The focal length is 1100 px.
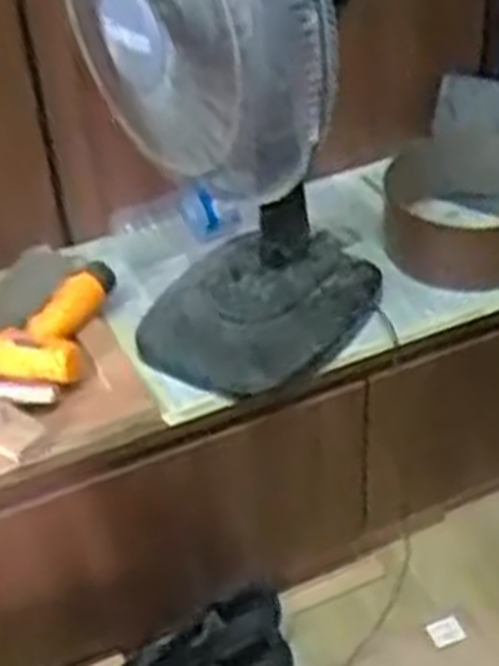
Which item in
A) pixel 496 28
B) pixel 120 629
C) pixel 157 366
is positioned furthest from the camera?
pixel 496 28

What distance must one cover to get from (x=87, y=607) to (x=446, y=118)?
0.928m

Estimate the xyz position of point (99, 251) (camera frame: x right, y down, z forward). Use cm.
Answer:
(-21.2, -11.3, 161.2)

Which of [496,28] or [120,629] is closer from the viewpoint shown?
[120,629]

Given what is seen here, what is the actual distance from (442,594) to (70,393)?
2.024 feet

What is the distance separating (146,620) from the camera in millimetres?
1517

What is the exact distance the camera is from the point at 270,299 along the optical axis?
55.90 inches

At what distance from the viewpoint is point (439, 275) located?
5.048ft

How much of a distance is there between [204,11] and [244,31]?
0.154 feet

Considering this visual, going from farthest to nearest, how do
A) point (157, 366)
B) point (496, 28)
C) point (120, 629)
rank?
point (496, 28) → point (120, 629) → point (157, 366)

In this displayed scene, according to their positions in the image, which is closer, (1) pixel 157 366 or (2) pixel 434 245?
(1) pixel 157 366

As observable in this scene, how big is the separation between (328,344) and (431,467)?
0.329 m

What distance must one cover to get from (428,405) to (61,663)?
0.621 meters

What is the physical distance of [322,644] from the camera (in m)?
1.473

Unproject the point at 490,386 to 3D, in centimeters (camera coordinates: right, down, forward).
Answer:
(34.9, 7.6, 156.7)

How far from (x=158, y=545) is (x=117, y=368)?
24.0 centimetres

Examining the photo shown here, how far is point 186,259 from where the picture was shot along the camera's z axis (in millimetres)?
1592

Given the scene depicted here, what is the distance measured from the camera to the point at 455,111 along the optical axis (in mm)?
1739

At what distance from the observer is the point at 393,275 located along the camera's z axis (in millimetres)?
1549

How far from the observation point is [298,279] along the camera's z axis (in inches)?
57.49

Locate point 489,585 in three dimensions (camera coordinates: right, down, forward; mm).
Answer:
(355, 373, 1579)

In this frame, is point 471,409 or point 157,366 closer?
point 157,366

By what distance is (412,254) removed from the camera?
1.569 meters
